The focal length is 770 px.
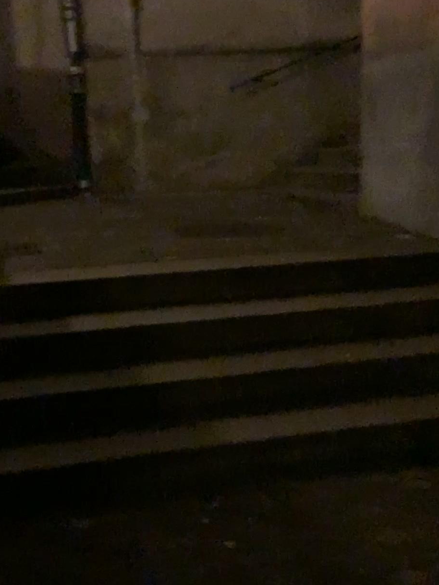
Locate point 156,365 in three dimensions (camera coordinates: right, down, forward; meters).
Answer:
(-0.26, 0.29, 3.15)

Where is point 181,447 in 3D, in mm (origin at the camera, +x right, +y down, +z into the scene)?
(-136, 560, 2801)

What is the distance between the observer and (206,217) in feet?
16.2

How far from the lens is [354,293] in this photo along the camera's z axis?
3568mm

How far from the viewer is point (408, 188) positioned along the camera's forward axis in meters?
4.31

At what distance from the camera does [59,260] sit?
3.97m

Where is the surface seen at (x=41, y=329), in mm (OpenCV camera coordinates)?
(-749, 153, 3267)

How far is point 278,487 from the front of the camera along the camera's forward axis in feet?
8.78

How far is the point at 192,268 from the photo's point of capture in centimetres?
368

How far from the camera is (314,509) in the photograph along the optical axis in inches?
99.7

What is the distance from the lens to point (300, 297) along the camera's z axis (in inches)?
140

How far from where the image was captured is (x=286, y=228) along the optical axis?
4598 mm
